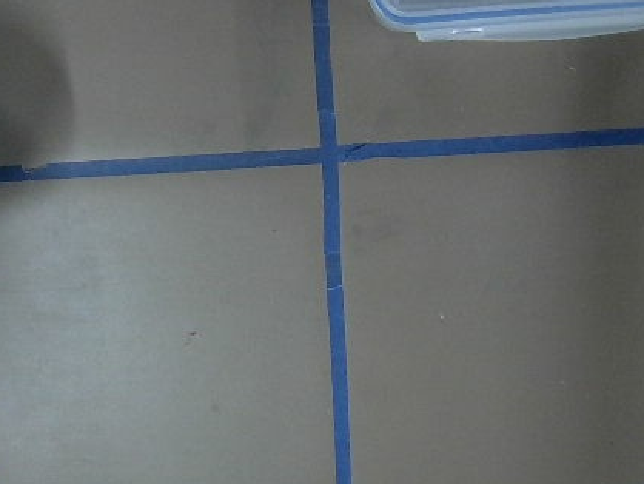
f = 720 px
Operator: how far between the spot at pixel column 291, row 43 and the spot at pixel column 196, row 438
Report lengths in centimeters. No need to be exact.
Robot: 26 cm
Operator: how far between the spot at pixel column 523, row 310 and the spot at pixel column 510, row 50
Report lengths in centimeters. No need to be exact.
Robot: 16 cm
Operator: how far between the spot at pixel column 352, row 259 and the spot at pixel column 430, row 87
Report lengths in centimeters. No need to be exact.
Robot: 12 cm
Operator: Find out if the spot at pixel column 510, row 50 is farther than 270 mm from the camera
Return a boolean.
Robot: true
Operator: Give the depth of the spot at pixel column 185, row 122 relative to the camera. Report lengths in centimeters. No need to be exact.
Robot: 44 cm
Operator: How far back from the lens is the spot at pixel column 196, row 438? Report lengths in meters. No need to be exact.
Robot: 0.47 m
